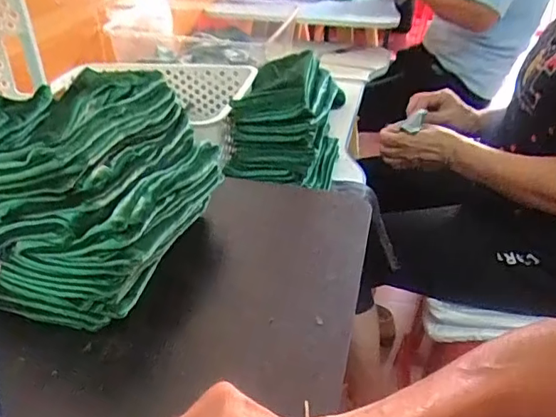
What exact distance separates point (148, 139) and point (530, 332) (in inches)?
12.89

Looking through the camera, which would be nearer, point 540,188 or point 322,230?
point 322,230

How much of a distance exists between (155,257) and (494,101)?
1310 mm

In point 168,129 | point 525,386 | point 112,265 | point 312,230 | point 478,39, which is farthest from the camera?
point 478,39

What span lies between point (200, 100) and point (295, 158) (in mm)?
277

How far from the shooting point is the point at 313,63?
0.729m

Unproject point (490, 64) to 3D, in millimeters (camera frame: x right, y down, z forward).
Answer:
(540, -367, 1355)

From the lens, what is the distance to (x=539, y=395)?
32.6cm

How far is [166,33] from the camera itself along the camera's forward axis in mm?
1360

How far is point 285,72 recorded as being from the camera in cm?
73.8

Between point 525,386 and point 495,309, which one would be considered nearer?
point 525,386

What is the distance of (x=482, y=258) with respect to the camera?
80.1 centimetres

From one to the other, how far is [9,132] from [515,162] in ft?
2.109

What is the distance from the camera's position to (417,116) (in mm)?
848

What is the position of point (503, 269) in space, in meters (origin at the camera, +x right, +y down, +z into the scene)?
(0.337, 0.091, 0.795)

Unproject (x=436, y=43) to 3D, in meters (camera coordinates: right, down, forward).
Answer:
(0.386, -0.401, 1.296)

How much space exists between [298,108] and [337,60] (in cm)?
62.7

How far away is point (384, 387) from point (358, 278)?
94.0 cm

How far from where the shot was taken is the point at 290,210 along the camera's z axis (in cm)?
57.0

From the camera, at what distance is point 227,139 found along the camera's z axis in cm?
69.4

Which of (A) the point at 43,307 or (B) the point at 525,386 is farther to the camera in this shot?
(A) the point at 43,307

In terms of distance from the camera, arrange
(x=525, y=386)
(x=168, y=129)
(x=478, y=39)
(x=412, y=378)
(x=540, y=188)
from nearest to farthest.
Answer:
(x=525, y=386) < (x=168, y=129) < (x=540, y=188) < (x=478, y=39) < (x=412, y=378)

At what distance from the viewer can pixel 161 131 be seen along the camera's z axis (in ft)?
1.535
